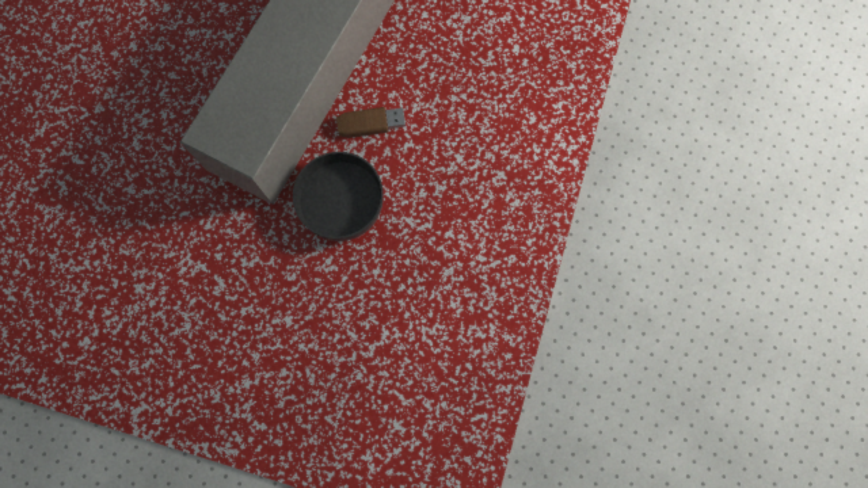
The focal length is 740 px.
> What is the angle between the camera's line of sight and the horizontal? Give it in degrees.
77
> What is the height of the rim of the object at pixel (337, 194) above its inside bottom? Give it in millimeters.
13
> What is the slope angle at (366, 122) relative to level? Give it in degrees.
2
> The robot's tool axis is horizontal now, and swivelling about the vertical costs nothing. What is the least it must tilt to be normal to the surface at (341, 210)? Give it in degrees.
90
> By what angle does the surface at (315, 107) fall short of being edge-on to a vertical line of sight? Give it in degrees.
0
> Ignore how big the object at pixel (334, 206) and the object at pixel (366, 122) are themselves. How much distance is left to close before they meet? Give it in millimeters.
16
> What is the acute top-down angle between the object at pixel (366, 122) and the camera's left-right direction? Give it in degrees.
9
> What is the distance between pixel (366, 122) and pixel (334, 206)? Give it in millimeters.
60
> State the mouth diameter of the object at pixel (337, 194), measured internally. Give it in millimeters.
55
